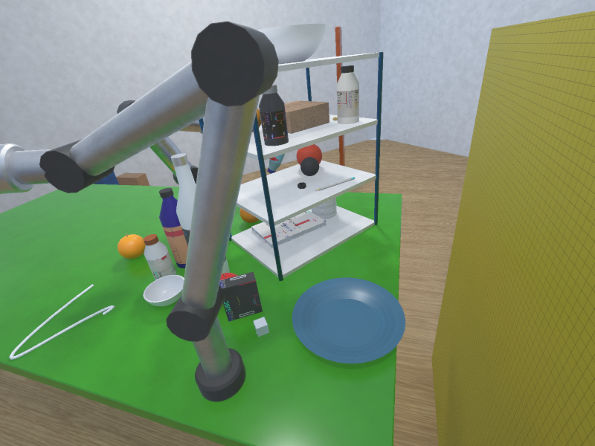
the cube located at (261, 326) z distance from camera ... 55.0 cm
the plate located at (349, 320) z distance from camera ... 56.3 cm
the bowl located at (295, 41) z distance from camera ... 56.4 cm
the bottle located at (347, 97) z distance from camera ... 68.5 cm
